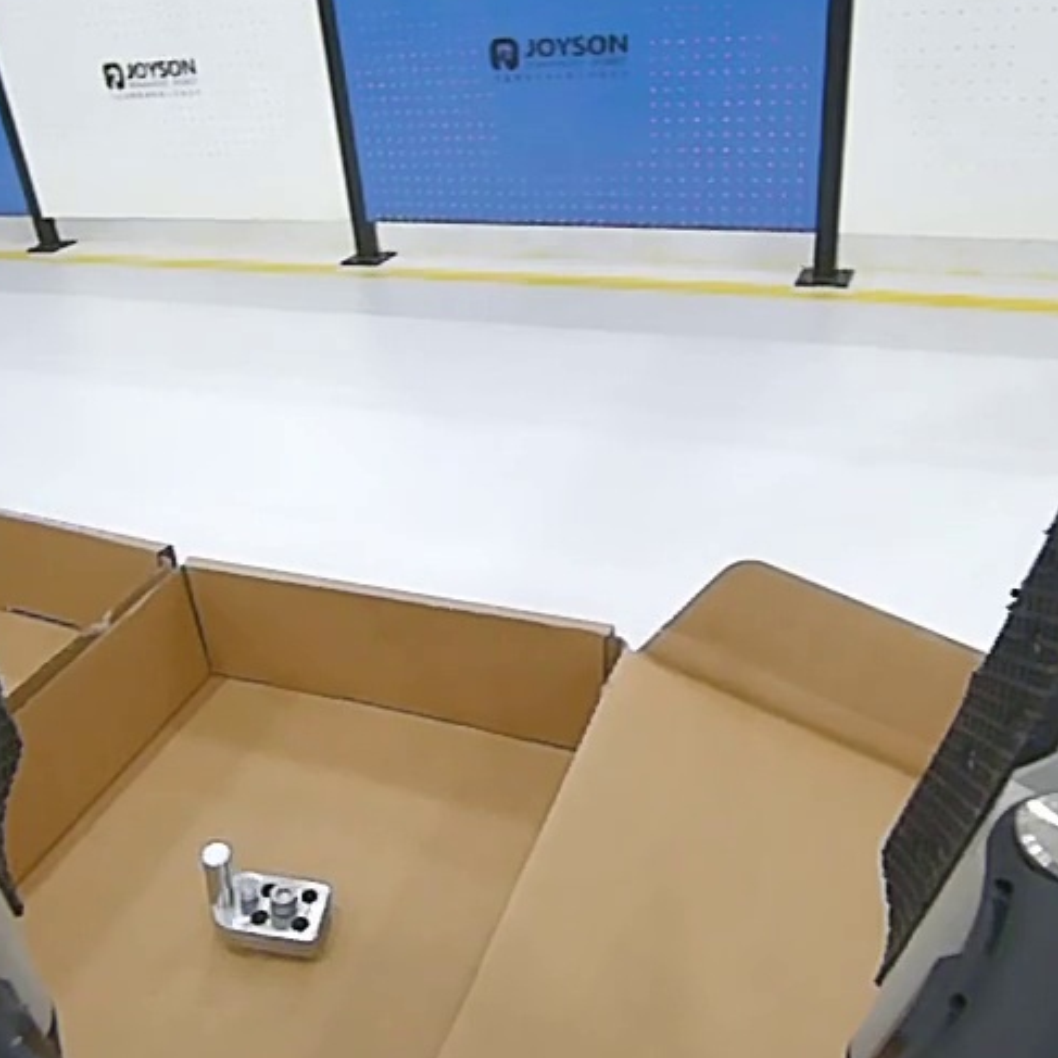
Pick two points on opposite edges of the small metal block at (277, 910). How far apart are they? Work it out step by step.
True size ≈ 4.7 cm
Edges: (207, 885), (329, 930)
Size in pixels = √((329 − 207)² + (930 − 885)²) = 130 px
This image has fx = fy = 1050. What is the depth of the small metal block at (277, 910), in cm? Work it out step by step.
Depth = focal length × true size ÷ size in pixels = 1050 × 4.7 ÷ 130 = 38.0 cm
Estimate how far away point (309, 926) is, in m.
0.372
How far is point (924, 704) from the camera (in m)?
0.368
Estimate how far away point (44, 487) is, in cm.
203.6
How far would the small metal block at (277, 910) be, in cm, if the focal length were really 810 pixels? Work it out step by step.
Depth = focal length × true size ÷ size in pixels = 810 × 4.7 ÷ 130 = 29.3 cm
